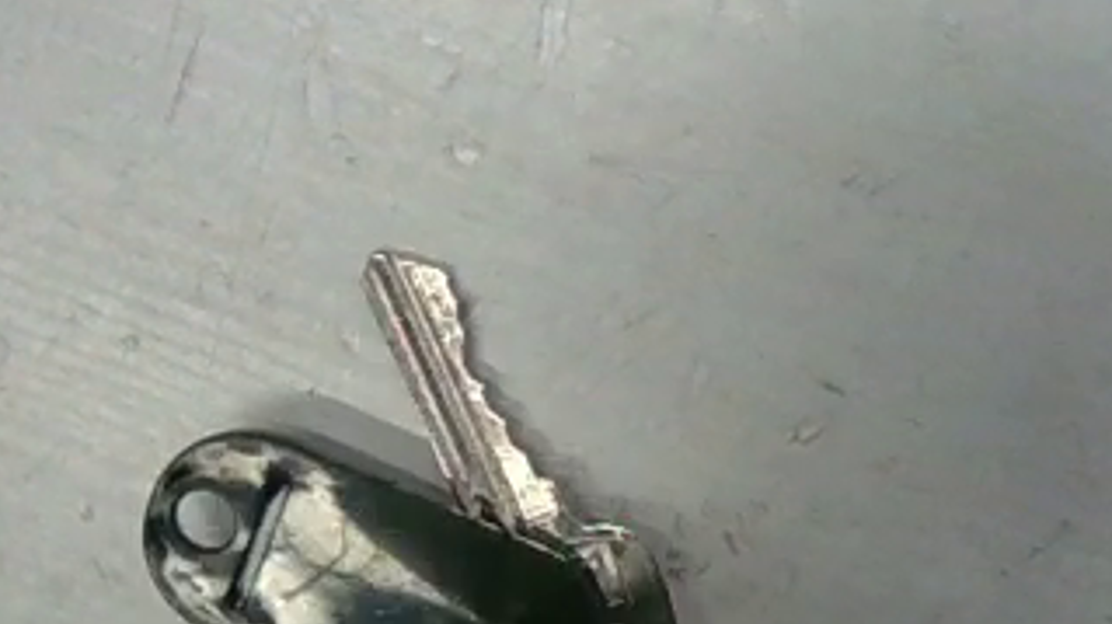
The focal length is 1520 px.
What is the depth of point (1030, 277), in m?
0.148
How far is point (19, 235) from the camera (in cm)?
15.7
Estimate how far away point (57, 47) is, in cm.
15.1
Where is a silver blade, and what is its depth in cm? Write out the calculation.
Pixel: (503, 493)
Edge pixels: (383, 253), (527, 536)
Apparent span = sqrt((527 - 383)**2 + (536 - 253)**2) = 318 px
Actual span ~ 3.2 cm
Depth = focal length * actual span / apparent span = 1520 * 3.2 / 318 = 15.3 cm
